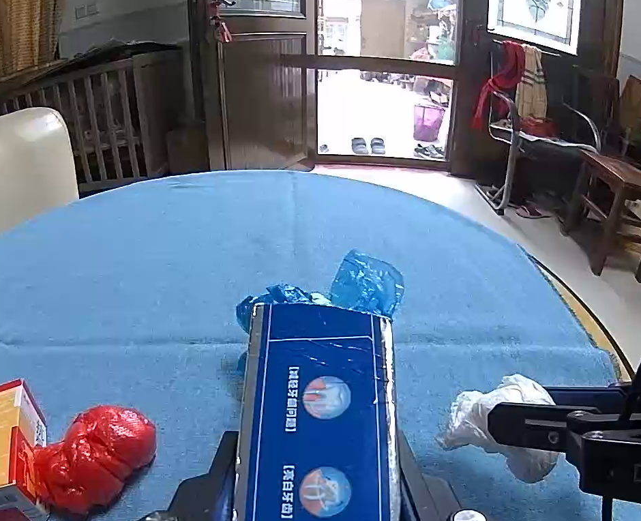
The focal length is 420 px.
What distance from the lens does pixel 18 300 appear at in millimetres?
373

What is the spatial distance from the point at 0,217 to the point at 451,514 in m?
0.825

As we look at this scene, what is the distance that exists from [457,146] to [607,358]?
8.179ft

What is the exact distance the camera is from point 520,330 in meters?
0.337

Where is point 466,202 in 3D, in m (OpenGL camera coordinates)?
(0.826, 0.349, -2.276)

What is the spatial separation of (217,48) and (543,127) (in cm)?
174.8

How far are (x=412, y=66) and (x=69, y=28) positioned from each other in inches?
86.49

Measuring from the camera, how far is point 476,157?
2.557 meters

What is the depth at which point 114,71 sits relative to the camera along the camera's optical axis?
166.3cm

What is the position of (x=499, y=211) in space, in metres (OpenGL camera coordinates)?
(0.965, 0.293, -2.126)

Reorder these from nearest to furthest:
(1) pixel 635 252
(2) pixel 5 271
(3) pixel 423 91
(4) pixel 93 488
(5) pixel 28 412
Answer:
(4) pixel 93 488 < (5) pixel 28 412 < (2) pixel 5 271 < (1) pixel 635 252 < (3) pixel 423 91

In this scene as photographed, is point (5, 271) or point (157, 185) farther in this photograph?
point (157, 185)

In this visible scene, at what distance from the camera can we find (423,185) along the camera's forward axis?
8.185 feet

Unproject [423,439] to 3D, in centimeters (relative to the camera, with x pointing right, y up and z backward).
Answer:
(6.6, -11.1, -24.0)

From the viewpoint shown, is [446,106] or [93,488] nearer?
[93,488]

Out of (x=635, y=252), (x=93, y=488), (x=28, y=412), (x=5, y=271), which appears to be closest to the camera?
(x=93, y=488)

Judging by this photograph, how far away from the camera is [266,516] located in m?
0.076

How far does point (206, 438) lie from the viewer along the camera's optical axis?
0.239 m

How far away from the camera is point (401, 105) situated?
9.898ft

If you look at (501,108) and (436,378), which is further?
(501,108)

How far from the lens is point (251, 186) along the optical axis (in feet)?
2.053

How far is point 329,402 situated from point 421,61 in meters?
2.722

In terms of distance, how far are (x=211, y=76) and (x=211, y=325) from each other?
1.592m
